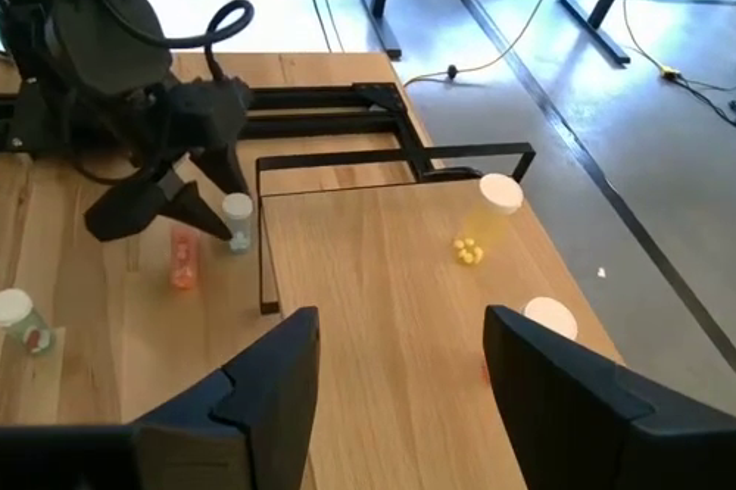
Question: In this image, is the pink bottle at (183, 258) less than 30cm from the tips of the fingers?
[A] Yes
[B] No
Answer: B

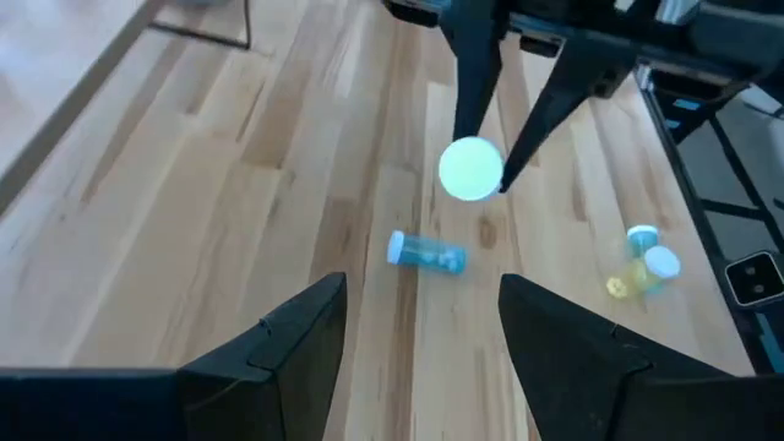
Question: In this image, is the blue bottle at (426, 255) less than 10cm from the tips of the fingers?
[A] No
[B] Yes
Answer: A

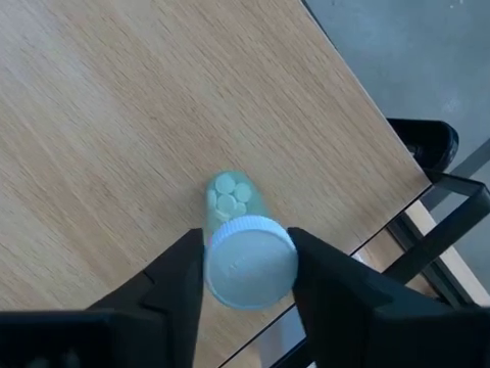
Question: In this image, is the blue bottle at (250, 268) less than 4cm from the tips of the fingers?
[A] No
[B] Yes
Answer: B

